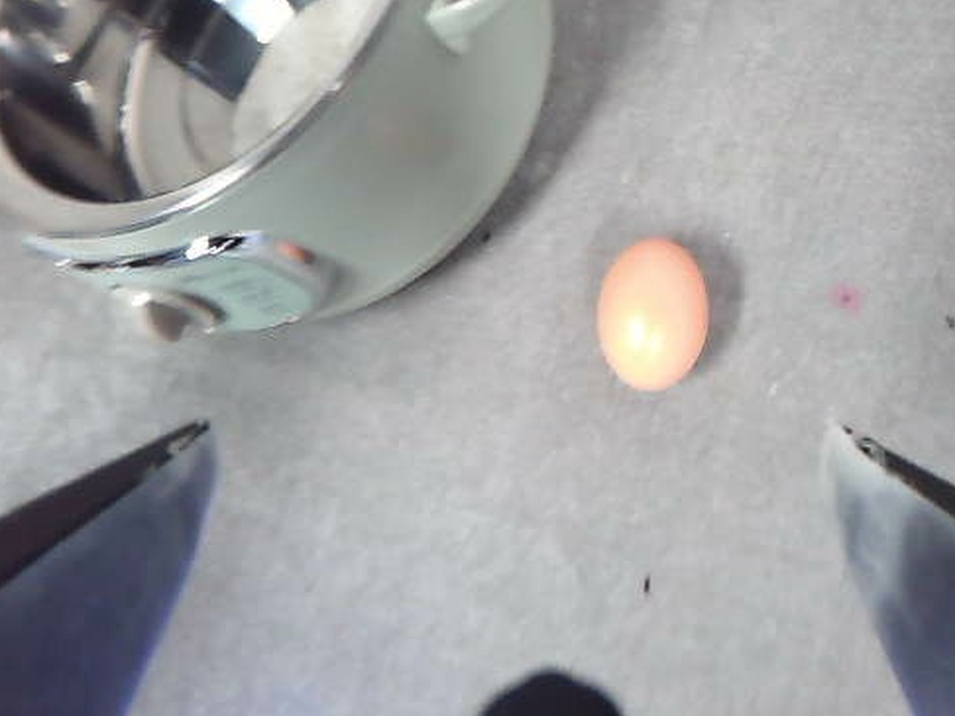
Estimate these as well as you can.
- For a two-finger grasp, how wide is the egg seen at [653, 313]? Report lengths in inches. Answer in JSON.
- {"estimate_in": 1.7}
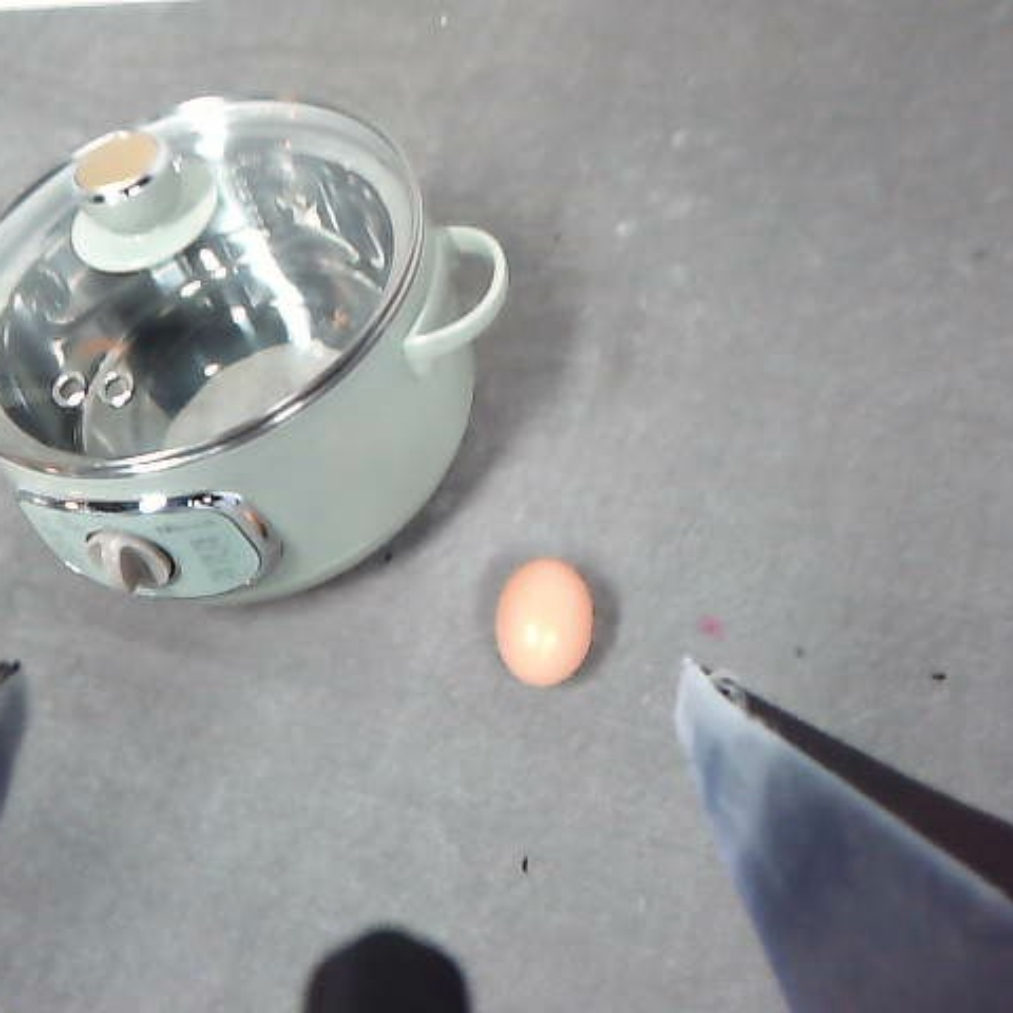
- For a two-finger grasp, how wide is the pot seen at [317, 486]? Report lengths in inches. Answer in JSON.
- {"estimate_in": 9.4}
